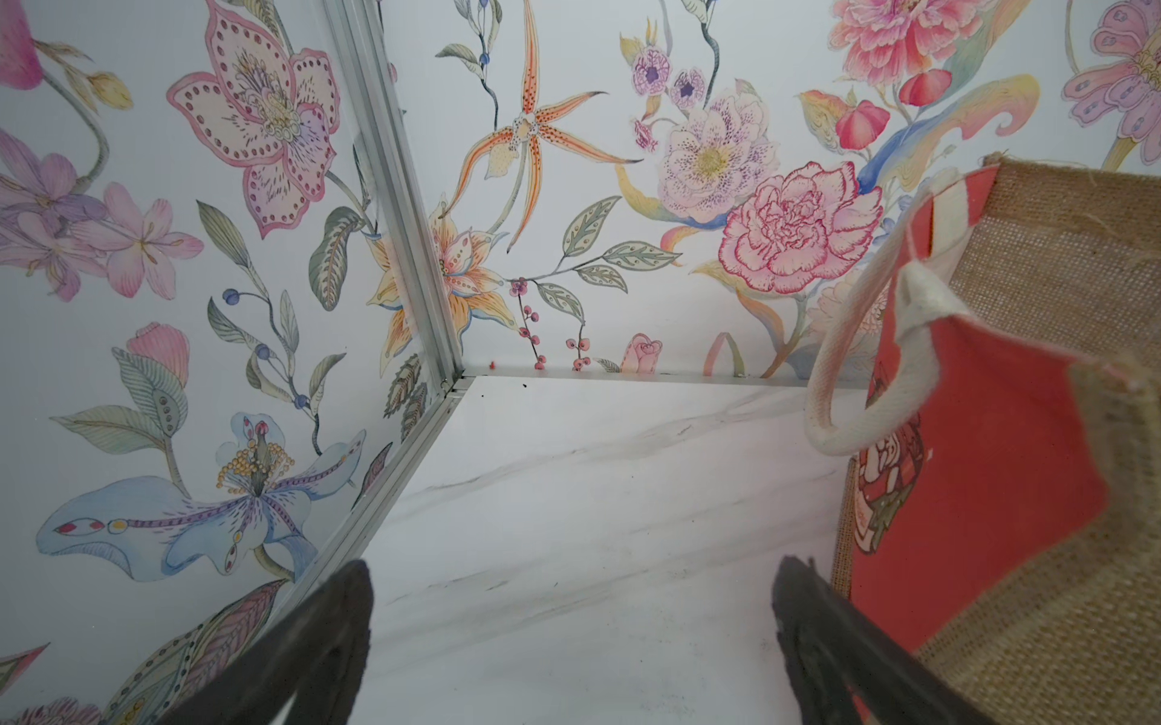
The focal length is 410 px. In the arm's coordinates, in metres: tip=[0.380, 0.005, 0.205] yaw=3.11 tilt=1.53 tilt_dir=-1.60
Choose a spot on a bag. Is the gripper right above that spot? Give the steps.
Bag: pixel (980, 470)
Where the gripper would land: below the picture
Gap right in the picture ≈ 0.141 m
Gap up in the picture ≈ 0.046 m
Picture right, in the arm's axes = (cos(yaw), sin(yaw)) = (cos(3.11), sin(3.11)) = (-1.000, 0.032)
Picture up, in the arm's axes = (-sin(yaw), cos(yaw)) = (-0.032, -1.000)
Move = gap right × picture right + gap up × picture up = 0.141 × (-1.000, 0.032) + 0.046 × (-0.032, -1.000) = (-0.142, -0.041) m
Target = tip + move = (0.380, 0.005) + (-0.142, -0.041) = (0.238, -0.036) m
Distance to move = √((-0.142)² + (-0.041)²) = 0.148 m
Lined up (within 0.02 m)? 0.148 ≥ 0.02, so no
